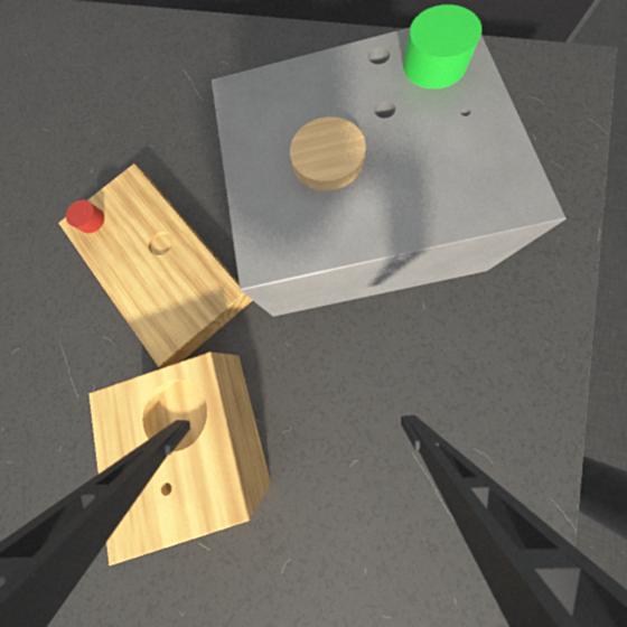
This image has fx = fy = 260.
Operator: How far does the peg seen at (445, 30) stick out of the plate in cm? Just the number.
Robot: 1.5
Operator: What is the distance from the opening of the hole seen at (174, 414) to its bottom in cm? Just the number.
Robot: 1.0
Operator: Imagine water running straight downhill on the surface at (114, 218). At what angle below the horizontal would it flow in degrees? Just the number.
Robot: 0
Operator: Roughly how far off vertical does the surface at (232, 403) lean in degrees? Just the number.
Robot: 0
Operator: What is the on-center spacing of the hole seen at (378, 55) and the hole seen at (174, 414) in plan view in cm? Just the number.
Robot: 23.2
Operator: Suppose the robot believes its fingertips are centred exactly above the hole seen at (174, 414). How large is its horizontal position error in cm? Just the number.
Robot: 7.1
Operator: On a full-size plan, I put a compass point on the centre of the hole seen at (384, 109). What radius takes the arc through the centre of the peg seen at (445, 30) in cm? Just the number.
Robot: 4.0
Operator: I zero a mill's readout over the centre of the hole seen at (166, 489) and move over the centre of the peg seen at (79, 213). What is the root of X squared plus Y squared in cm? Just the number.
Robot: 20.1
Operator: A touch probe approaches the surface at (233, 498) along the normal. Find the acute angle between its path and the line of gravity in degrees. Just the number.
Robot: 0
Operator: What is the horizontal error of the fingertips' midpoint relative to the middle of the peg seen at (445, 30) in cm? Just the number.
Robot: 20.3
